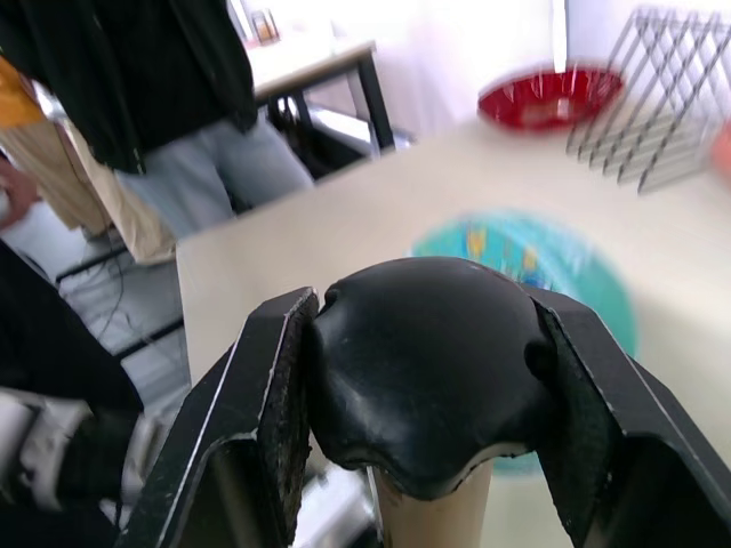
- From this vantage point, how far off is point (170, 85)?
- About 942 millimetres
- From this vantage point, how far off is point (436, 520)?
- About 92 millimetres
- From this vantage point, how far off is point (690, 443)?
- About 58 millimetres
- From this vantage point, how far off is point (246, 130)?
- About 1070 millimetres
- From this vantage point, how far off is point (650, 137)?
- About 609 millimetres
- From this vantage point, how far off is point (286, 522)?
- About 64 millimetres
